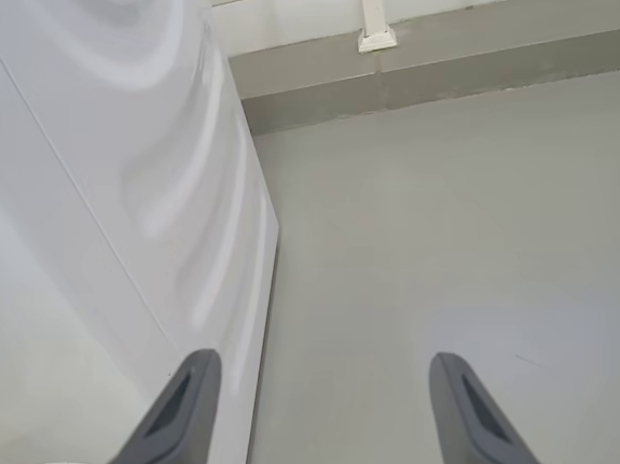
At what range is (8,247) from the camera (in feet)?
0.81

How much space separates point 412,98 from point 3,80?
0.78m

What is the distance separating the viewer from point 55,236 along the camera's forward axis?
26.5 centimetres

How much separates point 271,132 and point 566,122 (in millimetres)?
499

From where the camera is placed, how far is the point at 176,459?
68 mm

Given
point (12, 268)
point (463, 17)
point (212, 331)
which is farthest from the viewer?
point (463, 17)

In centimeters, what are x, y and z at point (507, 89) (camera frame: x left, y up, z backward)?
(-33.2, 23.6, -90.1)

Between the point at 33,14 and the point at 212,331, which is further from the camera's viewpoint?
the point at 212,331

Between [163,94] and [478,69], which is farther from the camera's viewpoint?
[478,69]

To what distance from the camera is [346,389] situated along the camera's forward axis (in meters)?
0.50

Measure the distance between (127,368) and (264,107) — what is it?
72.9cm

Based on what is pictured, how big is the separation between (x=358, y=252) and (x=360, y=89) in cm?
38.8

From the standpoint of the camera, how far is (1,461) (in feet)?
1.25

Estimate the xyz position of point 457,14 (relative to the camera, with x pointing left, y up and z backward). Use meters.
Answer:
(-0.288, 0.420, -1.054)

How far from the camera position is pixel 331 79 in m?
0.94

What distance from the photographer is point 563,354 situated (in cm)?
46.9

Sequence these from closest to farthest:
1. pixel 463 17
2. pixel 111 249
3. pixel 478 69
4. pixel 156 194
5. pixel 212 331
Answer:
pixel 111 249 → pixel 156 194 → pixel 212 331 → pixel 478 69 → pixel 463 17

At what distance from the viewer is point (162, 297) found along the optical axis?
36.3cm

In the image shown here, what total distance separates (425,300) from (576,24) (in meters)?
0.61

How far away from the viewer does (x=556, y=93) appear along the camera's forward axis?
85.1 cm

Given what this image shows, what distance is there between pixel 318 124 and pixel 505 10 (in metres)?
0.41

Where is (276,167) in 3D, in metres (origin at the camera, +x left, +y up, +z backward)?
(0.054, 0.106, -0.898)

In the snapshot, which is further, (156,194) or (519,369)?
(519,369)
